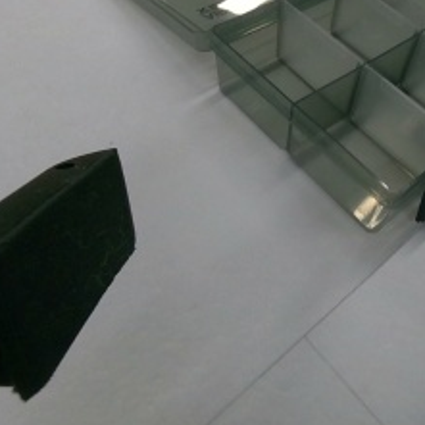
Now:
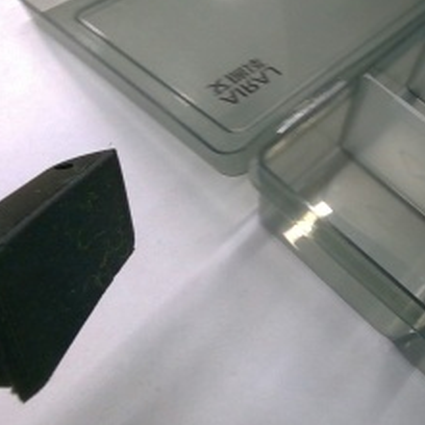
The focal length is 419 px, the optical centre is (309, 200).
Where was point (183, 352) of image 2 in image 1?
[164, 144]
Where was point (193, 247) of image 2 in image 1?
[178, 97]
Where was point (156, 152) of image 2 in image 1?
[163, 49]
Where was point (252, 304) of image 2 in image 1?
[208, 128]
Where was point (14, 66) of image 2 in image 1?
out of view
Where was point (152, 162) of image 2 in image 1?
[160, 53]
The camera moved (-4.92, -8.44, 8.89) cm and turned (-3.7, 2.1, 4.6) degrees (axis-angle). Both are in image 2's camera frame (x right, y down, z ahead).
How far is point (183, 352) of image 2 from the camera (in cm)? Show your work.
Same point in image 1: (164, 144)
Lens distortion: small
Without the rotation = (164, 144) rotated by (3.7, -2.1, -4.6) degrees = (140, 128)
Parallax in y = 128 - 352 = -224 px
Pixels from centre = 128 - 200 = -72 px
Depth = (focal length · move down - pixels from centre · move ahead) / parallax = (419 · (-8.44) - (-72) · 8.89) / (-224) = (-3536.36 - (-640.08)) / (-224) = -2896.28 / (-224) = 12.9 cm
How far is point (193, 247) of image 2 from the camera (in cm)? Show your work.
Same point in image 1: (178, 97)
Lens distortion: small
Without the rotation = (178, 97) rotated by (3.7, -2.1, -4.6) degrees = (149, 78)
Parallax in y = 78 - 247 = -169 px
Pixels from centre = 78 - 200 = -122 px
Depth = (focal length · move down - pixels from centre · move ahead) / parallax = (419 · (-8.44) - (-122) · 8.89) / (-169) = (-3536.36 - (-1084.58)) / (-169) = -2451.78 / (-169) = 14.5 cm
